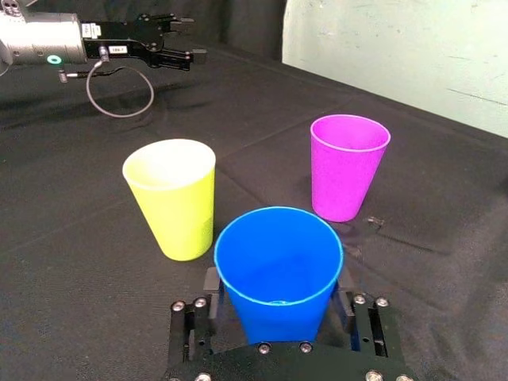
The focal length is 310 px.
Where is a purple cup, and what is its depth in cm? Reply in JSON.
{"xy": [339, 167], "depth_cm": 24.4}
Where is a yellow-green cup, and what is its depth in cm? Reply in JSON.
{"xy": [170, 174], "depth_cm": 24.6}
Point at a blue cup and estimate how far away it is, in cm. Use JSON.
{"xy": [279, 255], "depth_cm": 19.6}
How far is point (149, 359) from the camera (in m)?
0.192
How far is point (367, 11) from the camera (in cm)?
75.0
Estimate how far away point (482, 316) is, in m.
0.215
